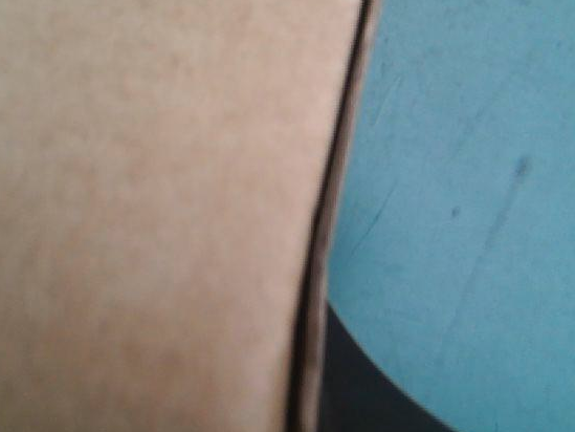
Q: How far from the camera would you say the spot at pixel column 484, row 373 is? Answer in a sentence.
A: Measured from the camera, the spot at pixel column 484, row 373 is 25.0 cm away.
Q: Of the spot at pixel column 347, row 402 and the spot at pixel column 383, row 360, which is a longer way from the camera? Answer in a sentence.
A: Of the spot at pixel column 347, row 402 and the spot at pixel column 383, row 360, the more distant from the viewpoint is the spot at pixel column 383, row 360.
Q: Find the depth of the spot at pixel column 353, row 423. Answer in a sentence.
A: Looking through the camera, the spot at pixel column 353, row 423 is about 7.0 cm away.
Q: Roughly how far is the spot at pixel column 383, row 360 from the spot at pixel column 353, row 423 in the actual scene? Answer in a sentence.
A: In the real scene, the spot at pixel column 383, row 360 and the spot at pixel column 353, row 423 are separated by 18.7 cm, point to point.
Q: How far from the camera would you say the spot at pixel column 473, row 121 is? Answer in a sentence.
A: The spot at pixel column 473, row 121 is at a depth of 23.8 cm.
Q: How far does the spot at pixel column 458, row 241 lie from the point of view of this shot? Answer in a sentence.
A: By my estimate, the spot at pixel column 458, row 241 is 24.4 cm from the camera.
Q: What distance separates the spot at pixel column 567, row 204 from the camera? Answer in a sentence.
A: The photo places the spot at pixel column 567, row 204 at a depth of 24.2 cm.
